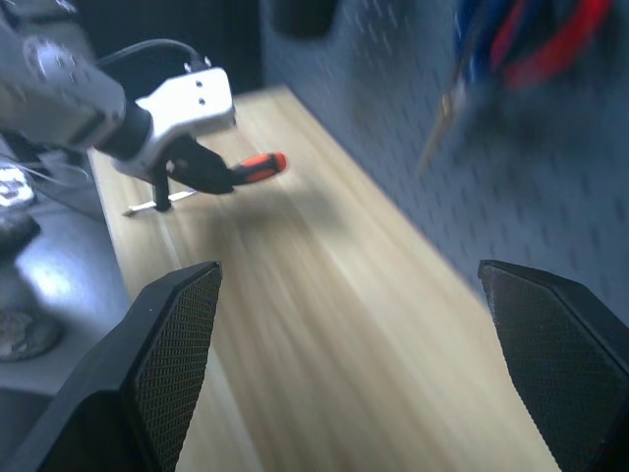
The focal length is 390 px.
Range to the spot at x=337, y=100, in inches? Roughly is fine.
19 in
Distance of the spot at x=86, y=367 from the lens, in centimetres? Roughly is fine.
6 cm
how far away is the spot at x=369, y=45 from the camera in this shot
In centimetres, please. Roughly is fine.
38 cm
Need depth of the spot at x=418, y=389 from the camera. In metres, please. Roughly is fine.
0.31 m
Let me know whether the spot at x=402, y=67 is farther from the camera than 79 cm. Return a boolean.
False
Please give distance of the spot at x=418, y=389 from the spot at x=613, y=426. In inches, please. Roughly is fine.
11 in
